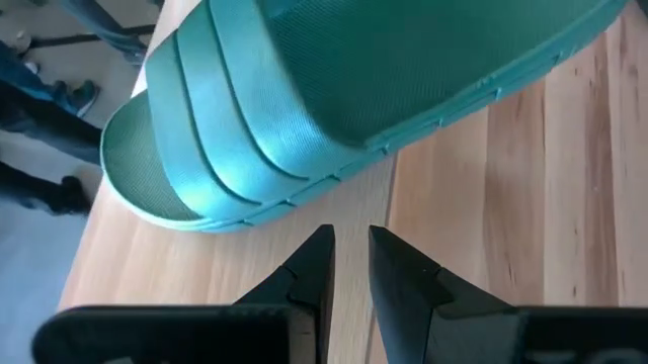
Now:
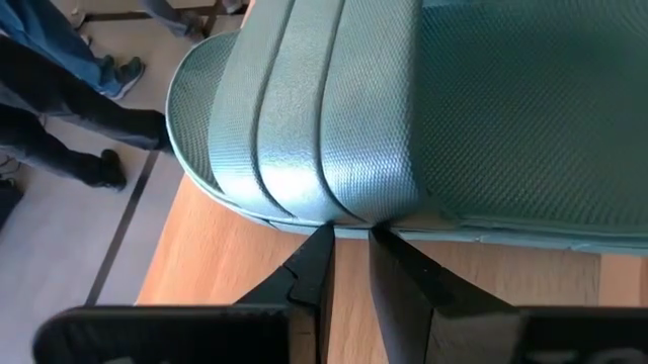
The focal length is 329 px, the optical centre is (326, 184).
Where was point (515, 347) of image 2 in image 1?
on the gripper
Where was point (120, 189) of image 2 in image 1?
[85, 215]
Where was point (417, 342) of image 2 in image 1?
on the gripper
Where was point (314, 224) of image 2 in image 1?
moved
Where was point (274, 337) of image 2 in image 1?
on the gripper
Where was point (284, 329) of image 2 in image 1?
on the gripper
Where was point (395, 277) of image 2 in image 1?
on the gripper
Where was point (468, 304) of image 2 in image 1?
on the gripper
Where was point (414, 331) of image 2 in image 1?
on the gripper
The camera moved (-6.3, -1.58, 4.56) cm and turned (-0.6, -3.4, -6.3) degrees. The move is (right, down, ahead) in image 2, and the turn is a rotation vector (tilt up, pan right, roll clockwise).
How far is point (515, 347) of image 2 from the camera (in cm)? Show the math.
Match in image 1: it moves with the camera, so can't triangulate
Estimated depth ≈ 3.8 cm
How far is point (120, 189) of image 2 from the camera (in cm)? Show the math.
Match in image 1: (85, 215)
Lens distortion: small
Corrected for the turn = (85, 215) rotated by (0.6, 3.4, 6.3) degrees = (112, 186)
Disparity in x = 112 - 120 = -8 px, too small to triangulate
Estimated depth ≈ 136.7 cm
